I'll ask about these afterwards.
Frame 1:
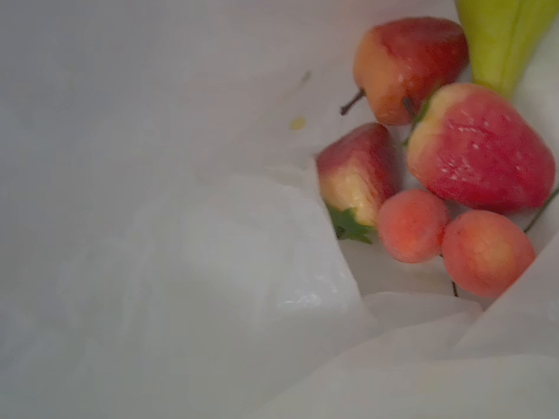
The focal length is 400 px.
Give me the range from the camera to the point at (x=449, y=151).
~17.4 cm.
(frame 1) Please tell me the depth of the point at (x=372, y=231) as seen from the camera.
~22.3 cm.
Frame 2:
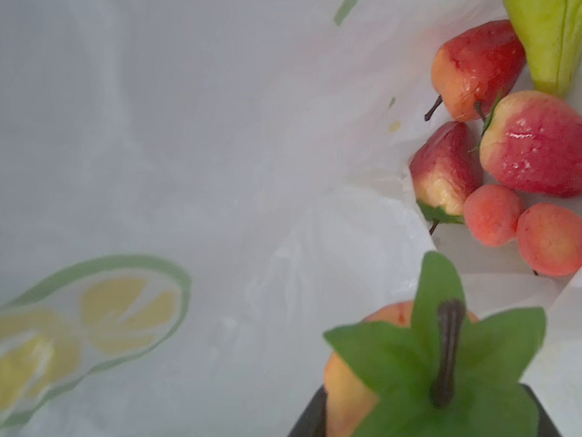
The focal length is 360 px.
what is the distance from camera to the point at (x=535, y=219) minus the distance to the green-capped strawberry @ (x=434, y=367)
~9.7 cm.
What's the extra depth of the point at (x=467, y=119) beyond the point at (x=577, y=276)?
~6.5 cm.
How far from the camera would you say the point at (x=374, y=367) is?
~7.7 cm.
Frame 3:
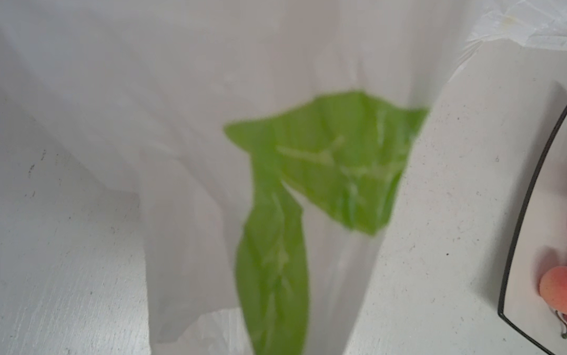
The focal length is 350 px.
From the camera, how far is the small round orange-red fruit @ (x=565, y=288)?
~31.7 cm.
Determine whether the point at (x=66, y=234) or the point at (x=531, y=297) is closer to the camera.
The point at (x=66, y=234).
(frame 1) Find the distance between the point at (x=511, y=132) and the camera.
~16.4 cm.
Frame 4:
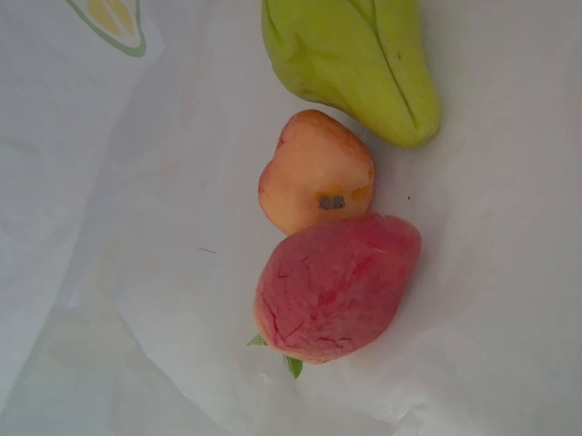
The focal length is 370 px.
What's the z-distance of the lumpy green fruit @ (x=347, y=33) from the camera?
~14.8 cm.
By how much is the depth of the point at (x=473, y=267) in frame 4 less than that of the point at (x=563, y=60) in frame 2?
3.3 cm.
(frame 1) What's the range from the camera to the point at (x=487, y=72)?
~18.6 cm.
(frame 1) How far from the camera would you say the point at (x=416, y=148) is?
~18.7 cm.
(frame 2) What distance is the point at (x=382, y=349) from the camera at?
~8.0 cm.
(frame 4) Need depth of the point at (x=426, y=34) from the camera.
~16.4 cm.
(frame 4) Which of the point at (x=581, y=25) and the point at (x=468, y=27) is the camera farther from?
The point at (x=468, y=27).
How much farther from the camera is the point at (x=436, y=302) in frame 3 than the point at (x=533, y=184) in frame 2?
13.8 cm.
